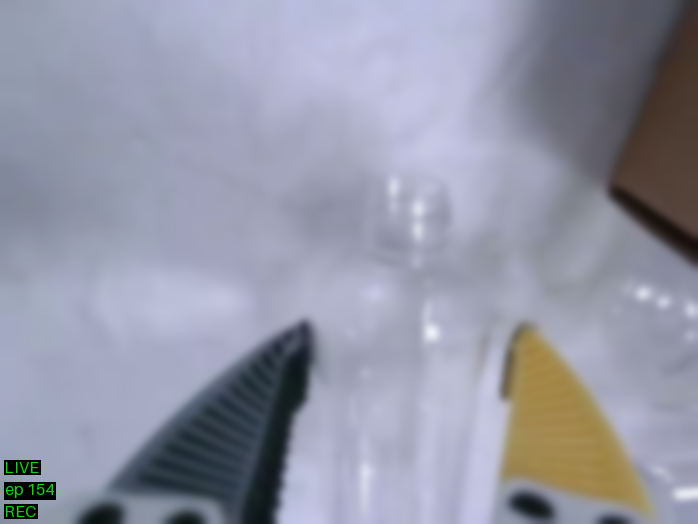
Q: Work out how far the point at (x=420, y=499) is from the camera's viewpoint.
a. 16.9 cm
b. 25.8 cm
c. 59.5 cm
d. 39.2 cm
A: a
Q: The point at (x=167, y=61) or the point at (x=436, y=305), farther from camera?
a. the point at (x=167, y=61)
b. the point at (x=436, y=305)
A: b
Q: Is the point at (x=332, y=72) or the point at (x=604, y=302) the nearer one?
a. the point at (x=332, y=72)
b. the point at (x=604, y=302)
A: a
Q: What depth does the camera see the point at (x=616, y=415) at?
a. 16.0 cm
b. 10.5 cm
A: a
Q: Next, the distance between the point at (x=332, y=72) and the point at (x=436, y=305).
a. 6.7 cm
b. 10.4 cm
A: a
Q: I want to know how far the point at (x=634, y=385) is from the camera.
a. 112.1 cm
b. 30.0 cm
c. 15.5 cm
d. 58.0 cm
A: c
